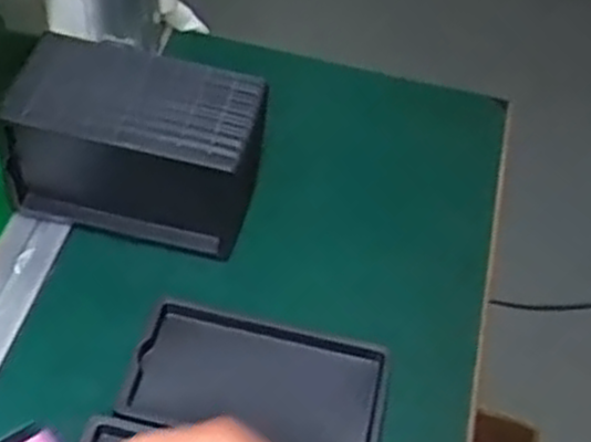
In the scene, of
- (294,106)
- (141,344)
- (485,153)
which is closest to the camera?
(141,344)

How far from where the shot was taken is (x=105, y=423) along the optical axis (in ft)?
1.676

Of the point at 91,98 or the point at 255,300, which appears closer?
the point at 91,98

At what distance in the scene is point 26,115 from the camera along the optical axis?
0.554m

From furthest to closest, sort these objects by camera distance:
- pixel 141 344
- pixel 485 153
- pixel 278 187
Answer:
pixel 278 187 → pixel 485 153 → pixel 141 344

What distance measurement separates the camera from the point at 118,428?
1.673 feet

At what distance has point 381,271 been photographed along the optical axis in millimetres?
1073

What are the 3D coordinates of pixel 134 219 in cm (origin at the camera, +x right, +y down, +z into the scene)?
(-11.3, -0.1, 61.3)

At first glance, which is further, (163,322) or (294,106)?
(294,106)

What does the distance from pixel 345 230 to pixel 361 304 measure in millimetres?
119

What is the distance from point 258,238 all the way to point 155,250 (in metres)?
0.495

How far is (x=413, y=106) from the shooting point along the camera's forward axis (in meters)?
0.824

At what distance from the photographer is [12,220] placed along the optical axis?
2.040 ft

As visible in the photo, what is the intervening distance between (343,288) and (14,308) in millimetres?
588

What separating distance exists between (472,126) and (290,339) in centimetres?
32.7

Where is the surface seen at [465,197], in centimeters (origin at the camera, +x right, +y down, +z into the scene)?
(17.5, -2.4, 91.3)

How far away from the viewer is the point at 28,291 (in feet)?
1.929

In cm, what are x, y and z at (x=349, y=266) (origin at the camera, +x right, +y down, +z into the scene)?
(6.6, 5.7, 108.8)

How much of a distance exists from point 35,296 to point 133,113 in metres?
0.140

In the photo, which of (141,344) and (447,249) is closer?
(141,344)

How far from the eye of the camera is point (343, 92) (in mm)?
852

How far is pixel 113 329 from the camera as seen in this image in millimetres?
568

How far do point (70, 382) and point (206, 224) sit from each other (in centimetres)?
14.2
